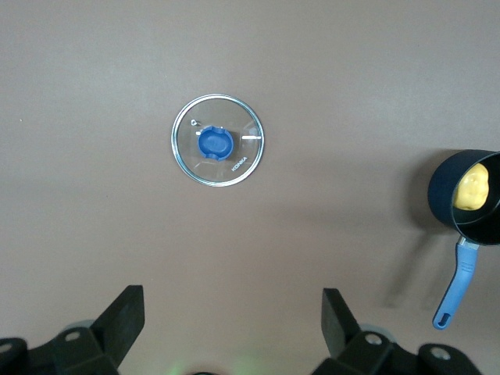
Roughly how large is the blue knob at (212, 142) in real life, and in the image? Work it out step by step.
Real size ~ 6.0 cm
Endpoints: (198, 138), (232, 148)
Size in pixels = sqrt((232 - 198)**2 + (148 - 138)**2) = 35 px
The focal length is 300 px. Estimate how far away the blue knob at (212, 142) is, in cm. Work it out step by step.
Distance from the camera = focal length * real size / size in pixels = 300 * 6.0 / 35 = 51.4 cm
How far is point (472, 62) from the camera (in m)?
0.547
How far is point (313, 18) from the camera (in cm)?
52.9
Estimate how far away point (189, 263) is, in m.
0.629
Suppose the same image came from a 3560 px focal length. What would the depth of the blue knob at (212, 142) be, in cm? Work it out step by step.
Distance from the camera = focal length * real size / size in pixels = 3560 * 6.0 / 35 = 610.3 cm
